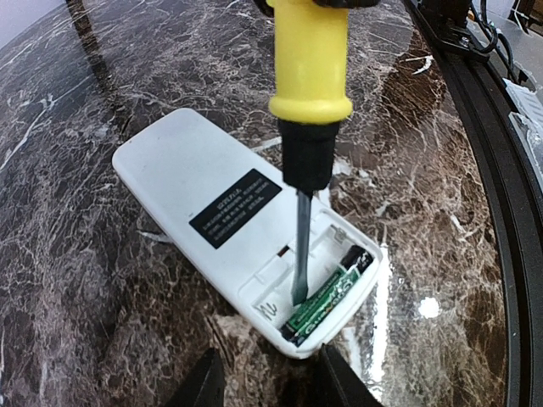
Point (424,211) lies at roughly 13.1 centimetres from the camera.
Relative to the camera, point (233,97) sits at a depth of 18.1 centimetres.
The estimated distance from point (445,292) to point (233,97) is 16.5 centimetres.
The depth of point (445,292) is 10.8 centimetres.
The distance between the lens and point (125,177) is 12.6 centimetres.
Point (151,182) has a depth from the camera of 12.3 centimetres.
